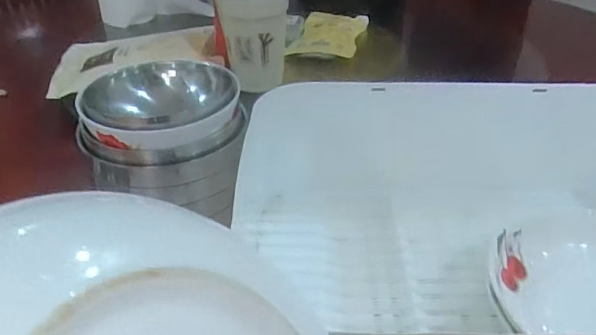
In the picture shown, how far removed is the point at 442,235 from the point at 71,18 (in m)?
1.265

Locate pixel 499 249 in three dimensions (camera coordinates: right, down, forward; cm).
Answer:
(15.7, 6.4, 41.0)

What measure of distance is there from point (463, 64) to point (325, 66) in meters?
0.864

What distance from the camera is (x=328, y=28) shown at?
0.875 metres

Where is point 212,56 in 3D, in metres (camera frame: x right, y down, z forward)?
(-0.122, -0.159, 0.749)

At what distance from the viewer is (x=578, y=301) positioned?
41.0cm

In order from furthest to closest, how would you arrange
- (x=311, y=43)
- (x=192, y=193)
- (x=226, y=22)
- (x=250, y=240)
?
(x=311, y=43) > (x=226, y=22) > (x=250, y=240) > (x=192, y=193)

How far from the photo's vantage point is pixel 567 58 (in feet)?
3.763

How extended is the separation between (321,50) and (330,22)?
0.101 metres

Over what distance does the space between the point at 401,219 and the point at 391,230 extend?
23 mm

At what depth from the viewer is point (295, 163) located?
563mm

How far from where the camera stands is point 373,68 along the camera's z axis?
0.826 metres

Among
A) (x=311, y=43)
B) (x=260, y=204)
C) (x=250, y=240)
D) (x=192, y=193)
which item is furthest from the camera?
(x=311, y=43)

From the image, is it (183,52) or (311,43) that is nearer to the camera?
(183,52)

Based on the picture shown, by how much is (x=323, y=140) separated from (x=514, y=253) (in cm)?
22.9

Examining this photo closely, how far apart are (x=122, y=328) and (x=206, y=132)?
0.869 ft

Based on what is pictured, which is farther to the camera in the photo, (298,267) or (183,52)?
(183,52)

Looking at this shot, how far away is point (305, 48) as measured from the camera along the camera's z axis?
2.727 ft

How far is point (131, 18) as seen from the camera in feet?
3.050

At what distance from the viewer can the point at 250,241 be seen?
18.78 inches

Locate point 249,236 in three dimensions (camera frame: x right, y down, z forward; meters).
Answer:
(-0.045, 0.064, 0.482)

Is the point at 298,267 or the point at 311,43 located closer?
the point at 298,267

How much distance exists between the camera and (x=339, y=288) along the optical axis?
1.466 ft
